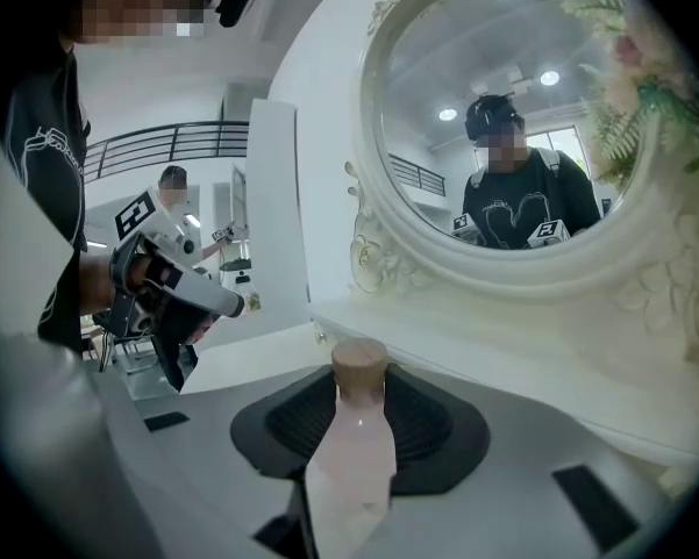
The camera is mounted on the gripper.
1. depth of pixel (x=312, y=185)
approx. 664 millimeters
2. How much further from the camera does pixel (x=276, y=315) appear to be than pixel (x=355, y=205)?
approx. 417 millimeters
3. Could you estimate how far pixel (x=313, y=196) is from the camera?
approx. 666 millimeters
4. Has pixel (x=427, y=345) got more than 100 millimeters of space between it and the camera? (Y/N)
Y
5. please estimate depth for pixel (x=464, y=178)
approx. 210 millimeters
